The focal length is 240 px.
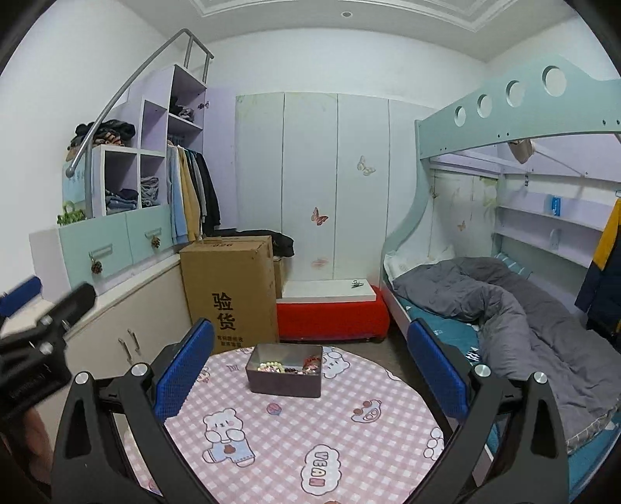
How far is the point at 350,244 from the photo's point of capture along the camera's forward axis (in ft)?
5.923

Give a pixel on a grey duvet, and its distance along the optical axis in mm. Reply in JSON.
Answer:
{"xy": [504, 310], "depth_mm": 763}

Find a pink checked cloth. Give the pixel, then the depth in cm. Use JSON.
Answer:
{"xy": [303, 438], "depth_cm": 31.6}

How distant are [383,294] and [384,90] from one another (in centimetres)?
161.0

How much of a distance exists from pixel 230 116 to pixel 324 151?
75.2 centimetres

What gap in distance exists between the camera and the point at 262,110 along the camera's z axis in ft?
5.064

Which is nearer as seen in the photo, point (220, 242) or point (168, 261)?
point (168, 261)

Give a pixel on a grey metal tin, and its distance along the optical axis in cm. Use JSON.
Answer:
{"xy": [285, 378], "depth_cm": 40.2}

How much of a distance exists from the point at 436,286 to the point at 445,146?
2.870ft

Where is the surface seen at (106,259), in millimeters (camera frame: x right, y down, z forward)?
(-807, 25, 701)

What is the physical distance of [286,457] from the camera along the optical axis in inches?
10.89

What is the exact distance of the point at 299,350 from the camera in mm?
491

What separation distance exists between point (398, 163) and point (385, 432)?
1735 mm

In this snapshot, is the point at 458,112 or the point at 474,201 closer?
the point at 458,112

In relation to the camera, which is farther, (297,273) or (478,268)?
(297,273)

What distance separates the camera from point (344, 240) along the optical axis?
1799 mm

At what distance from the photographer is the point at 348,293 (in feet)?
5.331

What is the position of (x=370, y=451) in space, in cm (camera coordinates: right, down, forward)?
(9.9, 32.1, 27.9)

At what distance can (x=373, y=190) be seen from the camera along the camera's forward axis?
66.84 inches

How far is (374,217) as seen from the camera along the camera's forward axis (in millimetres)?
1749
